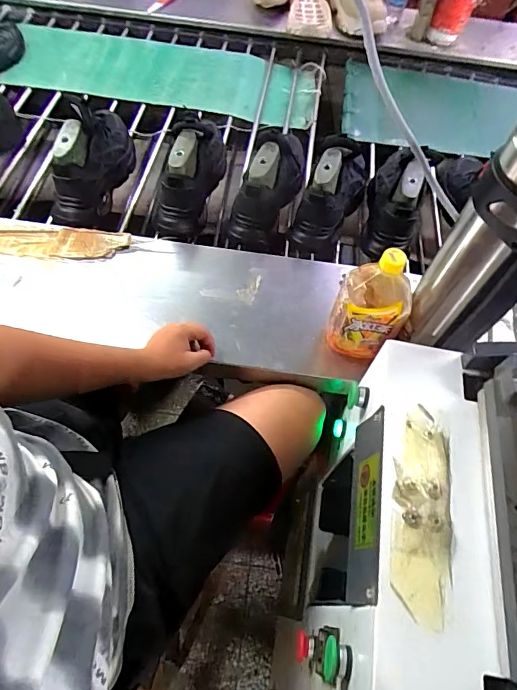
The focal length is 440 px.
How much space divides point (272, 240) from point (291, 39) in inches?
35.13

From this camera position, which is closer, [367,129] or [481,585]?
[481,585]

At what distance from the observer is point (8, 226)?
83.3 centimetres

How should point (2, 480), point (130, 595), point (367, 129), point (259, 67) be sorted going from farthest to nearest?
1. point (259, 67)
2. point (367, 129)
3. point (130, 595)
4. point (2, 480)

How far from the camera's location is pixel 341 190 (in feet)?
2.813

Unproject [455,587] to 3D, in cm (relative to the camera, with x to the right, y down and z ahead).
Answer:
(19.2, 23.6, 42.8)

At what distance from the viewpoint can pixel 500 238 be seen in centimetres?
47.2

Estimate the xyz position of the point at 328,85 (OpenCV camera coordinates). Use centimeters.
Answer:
(24.3, -90.0, 153.4)

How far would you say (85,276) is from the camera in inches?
30.67

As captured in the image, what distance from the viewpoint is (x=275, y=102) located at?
125.7cm

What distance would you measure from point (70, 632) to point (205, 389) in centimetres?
94.6

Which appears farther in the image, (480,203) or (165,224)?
(165,224)

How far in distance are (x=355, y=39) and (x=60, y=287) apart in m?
1.196

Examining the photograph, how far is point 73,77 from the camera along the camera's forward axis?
3.849ft

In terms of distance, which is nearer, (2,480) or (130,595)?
(2,480)

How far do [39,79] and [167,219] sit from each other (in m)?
0.680

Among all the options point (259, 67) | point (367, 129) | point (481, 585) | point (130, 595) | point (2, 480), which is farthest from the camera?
point (259, 67)

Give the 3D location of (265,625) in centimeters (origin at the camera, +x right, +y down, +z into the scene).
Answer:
(1.9, 73.4, 115.0)

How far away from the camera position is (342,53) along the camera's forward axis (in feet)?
4.534

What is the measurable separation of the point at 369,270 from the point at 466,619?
41.7cm

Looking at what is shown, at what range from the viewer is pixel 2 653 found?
0.801 ft

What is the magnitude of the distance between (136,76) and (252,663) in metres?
1.635

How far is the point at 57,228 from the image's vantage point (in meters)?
0.841
